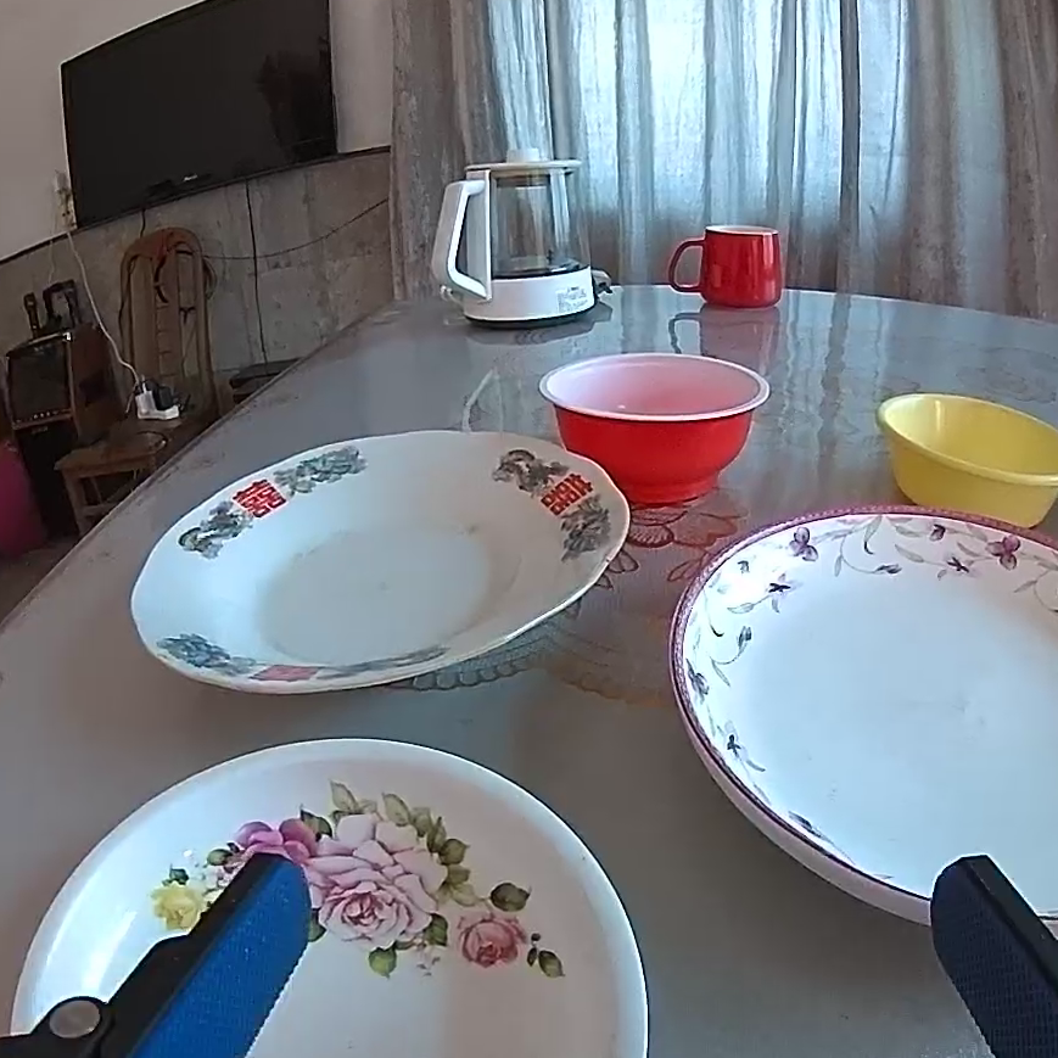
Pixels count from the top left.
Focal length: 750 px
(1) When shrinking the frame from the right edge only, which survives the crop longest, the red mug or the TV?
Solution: the TV
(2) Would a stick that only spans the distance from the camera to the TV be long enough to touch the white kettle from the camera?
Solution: yes
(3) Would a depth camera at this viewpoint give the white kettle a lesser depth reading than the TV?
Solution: yes
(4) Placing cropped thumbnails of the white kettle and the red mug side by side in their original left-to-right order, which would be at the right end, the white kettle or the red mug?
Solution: the red mug
